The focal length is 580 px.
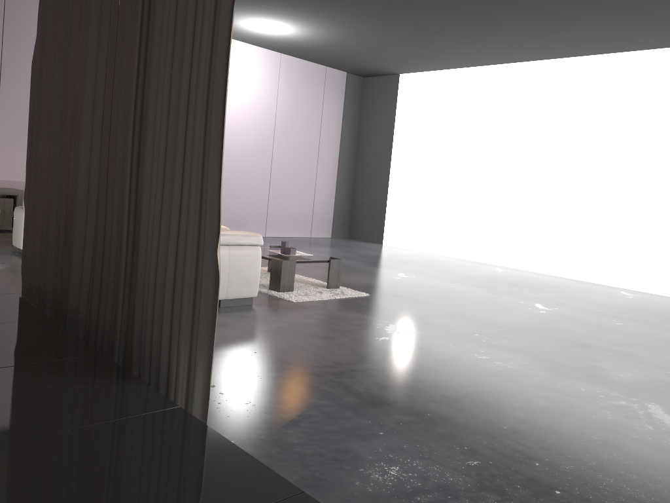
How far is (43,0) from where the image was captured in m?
2.94

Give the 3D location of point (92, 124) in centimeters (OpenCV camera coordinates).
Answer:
(-104, -42, 249)

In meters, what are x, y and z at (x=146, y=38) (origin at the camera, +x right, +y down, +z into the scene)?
(-0.71, -0.69, 2.17)

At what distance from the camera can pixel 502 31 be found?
277 inches

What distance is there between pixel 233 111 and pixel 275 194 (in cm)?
154

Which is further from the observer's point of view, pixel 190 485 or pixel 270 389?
pixel 270 389

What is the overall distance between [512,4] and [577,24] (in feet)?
3.23

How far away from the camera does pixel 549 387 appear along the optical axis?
3.01 metres

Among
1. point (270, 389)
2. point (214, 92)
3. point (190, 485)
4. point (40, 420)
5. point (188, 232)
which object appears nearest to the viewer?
point (190, 485)

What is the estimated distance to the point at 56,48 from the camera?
2.81 meters

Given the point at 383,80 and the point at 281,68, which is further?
the point at 383,80

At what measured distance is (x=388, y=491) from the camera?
5.94ft

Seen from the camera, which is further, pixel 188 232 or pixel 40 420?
pixel 188 232

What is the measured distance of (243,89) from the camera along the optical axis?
353 inches

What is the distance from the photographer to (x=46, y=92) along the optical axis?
2897 mm

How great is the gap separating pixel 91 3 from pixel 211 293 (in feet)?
4.97

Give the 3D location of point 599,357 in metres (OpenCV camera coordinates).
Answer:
(1.70, 0.87, 3.74)

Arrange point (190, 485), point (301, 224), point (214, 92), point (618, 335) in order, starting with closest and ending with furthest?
1. point (190, 485)
2. point (214, 92)
3. point (618, 335)
4. point (301, 224)

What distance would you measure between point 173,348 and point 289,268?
9.69 ft

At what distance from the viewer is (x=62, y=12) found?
2.72 meters

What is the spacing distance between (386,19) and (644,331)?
14.7ft

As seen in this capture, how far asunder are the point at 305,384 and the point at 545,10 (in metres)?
5.16

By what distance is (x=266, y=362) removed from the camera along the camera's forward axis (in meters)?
2.98
